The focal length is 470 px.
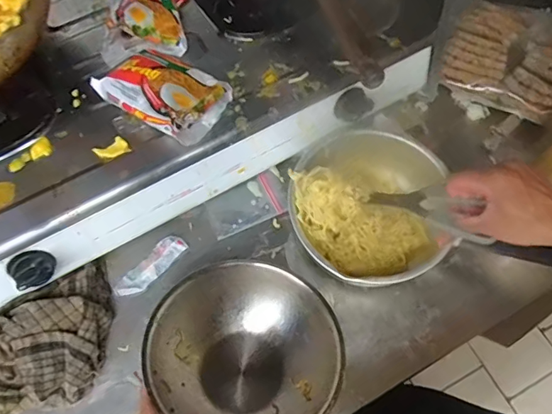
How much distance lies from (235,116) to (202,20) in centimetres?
14.6

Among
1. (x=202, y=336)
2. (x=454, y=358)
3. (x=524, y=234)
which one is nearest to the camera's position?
(x=524, y=234)

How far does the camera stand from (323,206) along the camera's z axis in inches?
20.21

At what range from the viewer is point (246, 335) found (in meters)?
0.540

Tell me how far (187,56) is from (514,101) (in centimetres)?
42.5

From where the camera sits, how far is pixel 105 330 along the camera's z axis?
534mm

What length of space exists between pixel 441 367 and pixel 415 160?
85.3cm

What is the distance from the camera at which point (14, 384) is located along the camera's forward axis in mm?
512

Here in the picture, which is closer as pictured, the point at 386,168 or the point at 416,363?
the point at 416,363

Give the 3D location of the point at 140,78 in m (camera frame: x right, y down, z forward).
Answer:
(-0.145, -0.137, 0.503)

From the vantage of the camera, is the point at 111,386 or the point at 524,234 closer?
the point at 524,234

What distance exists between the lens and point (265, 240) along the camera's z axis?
59.9 cm

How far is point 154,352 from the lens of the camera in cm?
48.7

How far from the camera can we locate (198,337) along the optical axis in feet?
1.700

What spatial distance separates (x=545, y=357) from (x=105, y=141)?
127.0 cm

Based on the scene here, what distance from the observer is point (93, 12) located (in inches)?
23.56

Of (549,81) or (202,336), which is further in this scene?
(549,81)

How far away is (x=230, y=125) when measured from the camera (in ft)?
1.748

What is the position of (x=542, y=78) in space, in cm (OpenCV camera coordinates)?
(35.1, -16.8, 61.9)

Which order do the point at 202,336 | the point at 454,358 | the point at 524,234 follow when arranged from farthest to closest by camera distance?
the point at 454,358
the point at 202,336
the point at 524,234

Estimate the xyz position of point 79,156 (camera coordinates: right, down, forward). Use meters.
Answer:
(-0.216, -0.056, 0.517)

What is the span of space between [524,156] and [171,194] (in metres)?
0.482

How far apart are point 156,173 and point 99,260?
147 millimetres
